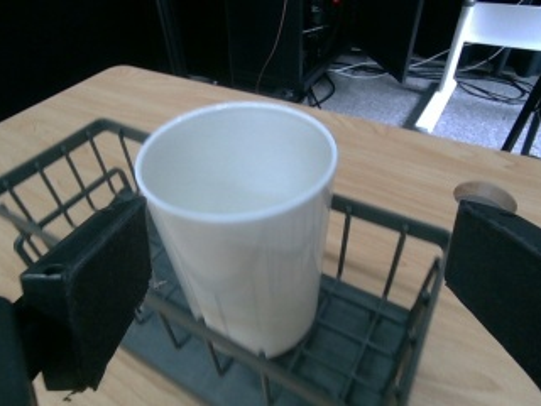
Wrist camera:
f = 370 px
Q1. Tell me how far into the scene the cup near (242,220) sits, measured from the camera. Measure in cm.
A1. 10.7 cm

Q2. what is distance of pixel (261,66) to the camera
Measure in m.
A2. 1.548 m

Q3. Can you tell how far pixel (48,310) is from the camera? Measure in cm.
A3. 6.0 cm

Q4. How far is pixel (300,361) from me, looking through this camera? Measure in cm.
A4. 18.7 cm

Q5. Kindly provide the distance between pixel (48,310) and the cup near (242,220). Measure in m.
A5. 0.056 m

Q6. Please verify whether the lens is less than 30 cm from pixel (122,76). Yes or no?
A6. No

